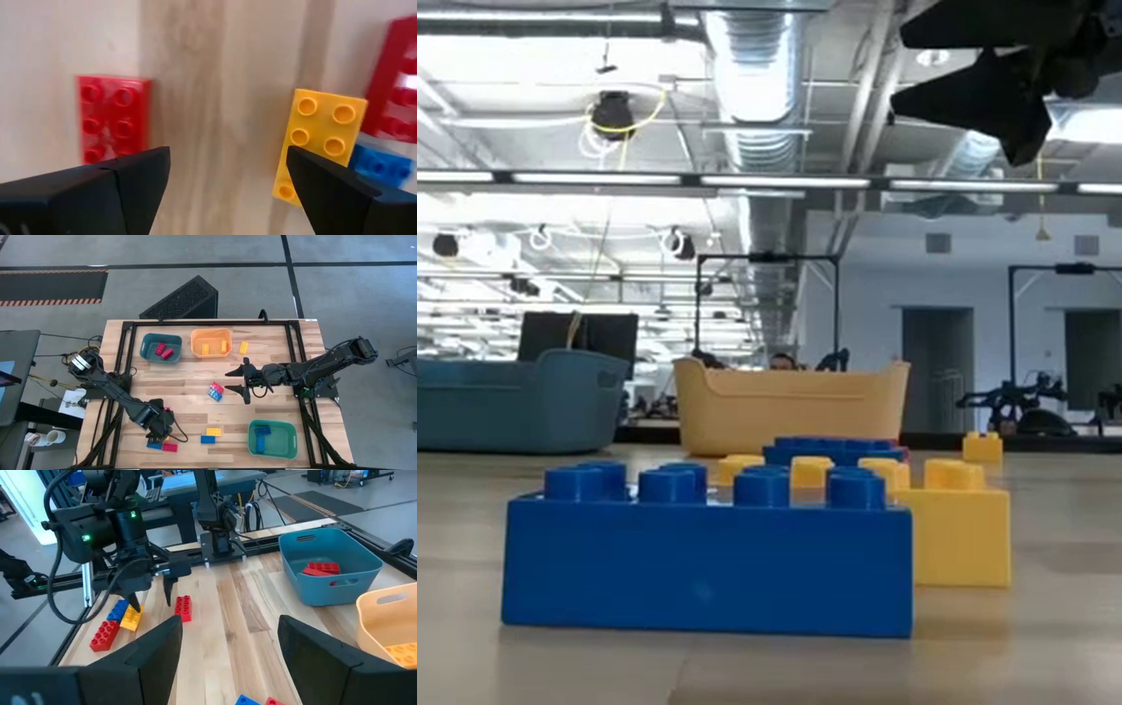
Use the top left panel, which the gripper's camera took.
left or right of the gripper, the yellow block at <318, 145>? Right!
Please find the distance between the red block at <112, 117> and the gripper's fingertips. My estimate: 6.2 cm.
